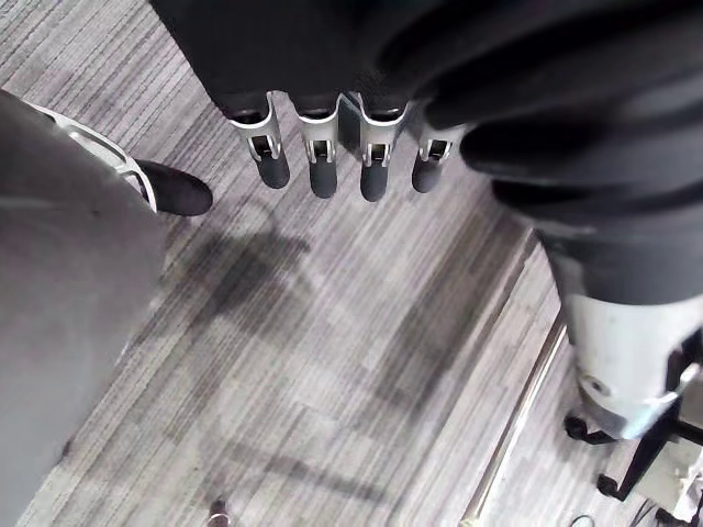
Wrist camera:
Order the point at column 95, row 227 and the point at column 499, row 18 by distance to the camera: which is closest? The point at column 499, row 18, by the look of it.
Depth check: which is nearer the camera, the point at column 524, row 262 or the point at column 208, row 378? The nearer one is the point at column 208, row 378.
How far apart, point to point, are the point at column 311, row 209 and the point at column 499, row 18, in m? About 0.563 m, straight-line.
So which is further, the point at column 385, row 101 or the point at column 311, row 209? The point at column 311, row 209 lies farther out.
